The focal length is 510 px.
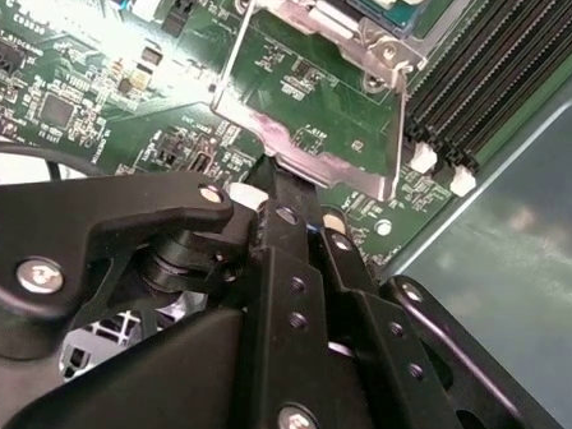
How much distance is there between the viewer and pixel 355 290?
0.105m

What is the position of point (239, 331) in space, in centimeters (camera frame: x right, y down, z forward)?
(-0.8, 1.9, 8.3)

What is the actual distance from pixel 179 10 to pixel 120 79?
0.042 meters

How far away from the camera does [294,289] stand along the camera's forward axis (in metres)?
0.093

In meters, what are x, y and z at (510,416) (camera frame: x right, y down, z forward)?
(0.041, 0.037, 0.096)

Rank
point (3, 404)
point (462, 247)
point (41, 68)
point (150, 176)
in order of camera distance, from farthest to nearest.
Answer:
point (462, 247)
point (41, 68)
point (150, 176)
point (3, 404)

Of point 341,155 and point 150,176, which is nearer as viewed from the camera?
point 150,176

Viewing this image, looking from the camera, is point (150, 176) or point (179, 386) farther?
point (150, 176)

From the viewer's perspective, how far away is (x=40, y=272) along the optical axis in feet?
0.221

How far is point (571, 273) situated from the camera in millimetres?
250

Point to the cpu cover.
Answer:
(332, 166)

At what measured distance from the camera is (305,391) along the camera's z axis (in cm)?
6.9

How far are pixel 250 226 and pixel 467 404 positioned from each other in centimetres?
6.0

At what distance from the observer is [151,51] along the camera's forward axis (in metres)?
0.181

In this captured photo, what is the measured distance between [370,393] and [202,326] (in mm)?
30

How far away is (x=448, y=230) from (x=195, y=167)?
0.112 meters

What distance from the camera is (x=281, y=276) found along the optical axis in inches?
3.64

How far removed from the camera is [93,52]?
18.1 cm
